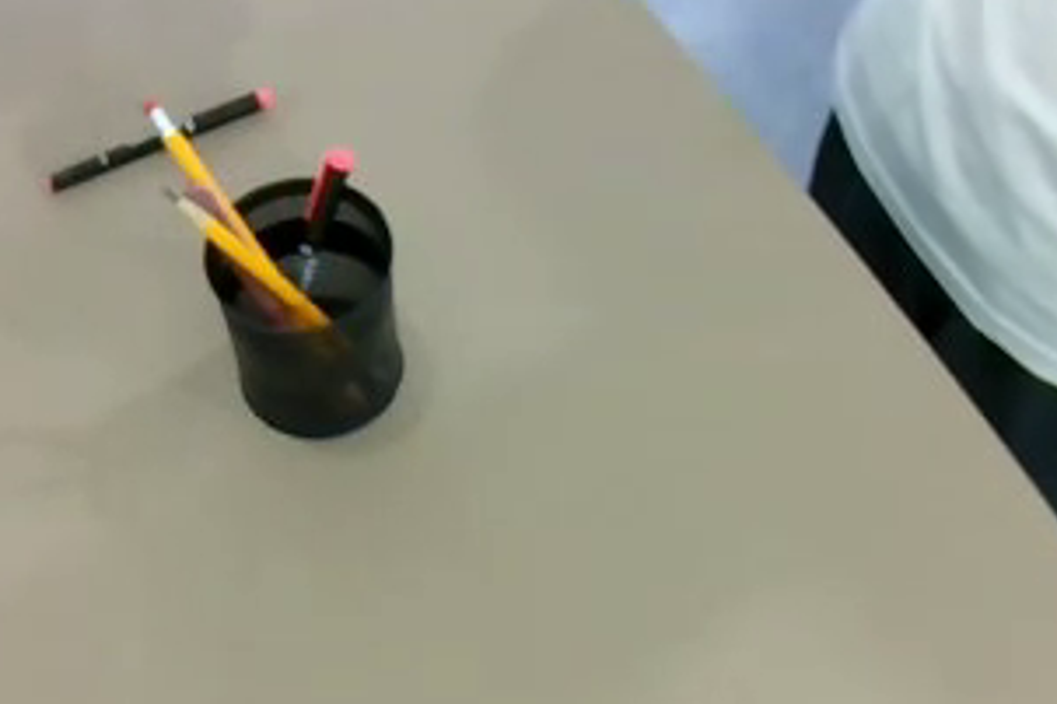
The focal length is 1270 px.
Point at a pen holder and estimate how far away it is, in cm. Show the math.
Pixel: (313, 383)
Endpoints: (291, 180), (313, 434)
Size in the image = sqrt((313 - 291)^2 + (434 - 180)^2) = 255 px
Actual size: about 12.0 cm
Distance from the camera = focal length * actual size / size in the image = 1270 * 12.0 / 255 = 59.8 cm
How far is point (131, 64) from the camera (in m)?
0.71
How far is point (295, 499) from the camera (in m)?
0.60
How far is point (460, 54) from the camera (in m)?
0.72
